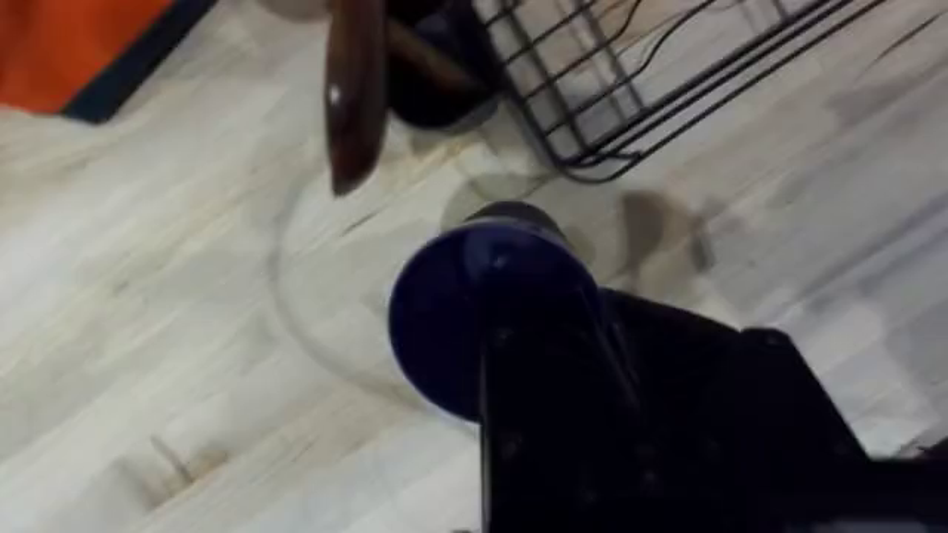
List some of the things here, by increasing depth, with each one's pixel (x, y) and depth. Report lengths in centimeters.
brown wooden handle: [356, 65]; 14.8 cm
brown wooden handle: [433, 64]; 28.6 cm
orange cloth: [49, 49]; 31.5 cm
black wire rack: [599, 86]; 37.3 cm

